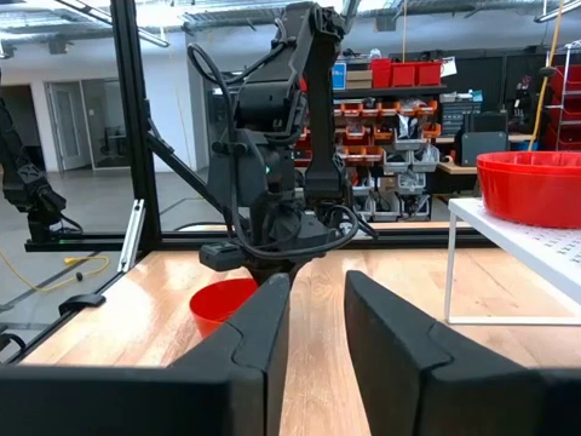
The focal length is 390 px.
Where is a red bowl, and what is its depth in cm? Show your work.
Location: (541, 199)
Endpoints: (538, 226), (543, 169)
Size in pixels = sqrt((543 - 538)**2 + (226 - 169)**2) = 57 px
Actual size ~ 4.9 cm
Depth = focal length * actual size / size in pixels = 390 * 4.9 / 57 = 33.5 cm
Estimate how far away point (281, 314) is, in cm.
7.9
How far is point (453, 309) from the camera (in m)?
0.510
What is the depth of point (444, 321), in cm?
48.0
